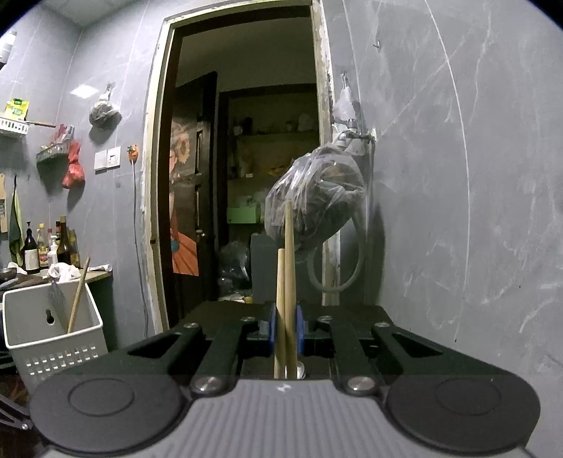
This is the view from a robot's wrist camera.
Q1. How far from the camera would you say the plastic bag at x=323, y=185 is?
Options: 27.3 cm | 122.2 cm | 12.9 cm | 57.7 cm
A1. 57.7 cm

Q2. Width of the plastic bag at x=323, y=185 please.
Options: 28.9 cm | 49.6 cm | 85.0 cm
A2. 28.9 cm

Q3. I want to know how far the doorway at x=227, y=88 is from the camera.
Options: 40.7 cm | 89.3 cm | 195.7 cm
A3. 195.7 cm

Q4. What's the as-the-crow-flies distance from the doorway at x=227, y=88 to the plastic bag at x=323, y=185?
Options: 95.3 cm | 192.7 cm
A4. 192.7 cm

